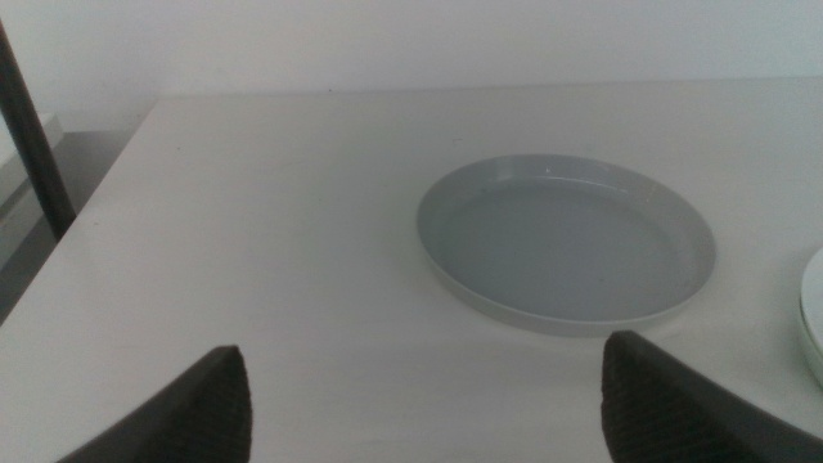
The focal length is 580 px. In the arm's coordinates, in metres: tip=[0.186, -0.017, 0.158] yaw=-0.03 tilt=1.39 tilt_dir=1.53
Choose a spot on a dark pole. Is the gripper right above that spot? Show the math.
Dark pole: pixel (16, 100)
Going straight down, the gripper lands: below the picture
Gap right in the picture ≈ -0.246 m
Gap up in the picture ≈ 0.269 m
Picture right, in the arm's axes = (cos(yaw), sin(yaw)) = (cos(-0.03), sin(-0.03)) = (1.000, -0.030)
Picture up, in the arm's axes = (-sin(yaw), cos(yaw)) = (0.030, 1.000)
Move = gap right × picture right + gap up × picture up = -0.246 × (1.000, -0.030) + 0.269 × (0.030, 1.000) = (-0.238, 0.276) m
Target = tip + move = (0.186, -0.017) + (-0.238, 0.276) = (-0.052, 0.259) m
Distance to move = √((-0.238)² + 0.276²) = 0.364 m
Lined up (within 0.02 m)? 0.364 ≥ 0.02, so no
